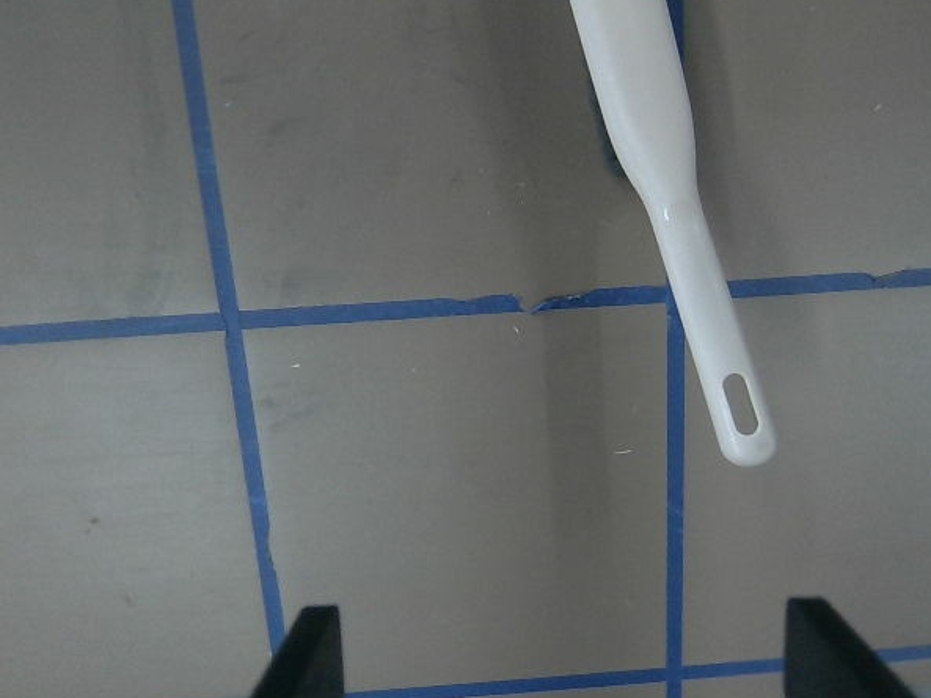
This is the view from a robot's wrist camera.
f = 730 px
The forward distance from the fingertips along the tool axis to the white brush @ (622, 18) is 165 mm.
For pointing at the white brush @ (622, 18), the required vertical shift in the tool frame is up.
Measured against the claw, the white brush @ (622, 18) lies right.
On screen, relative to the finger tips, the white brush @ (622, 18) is higher.
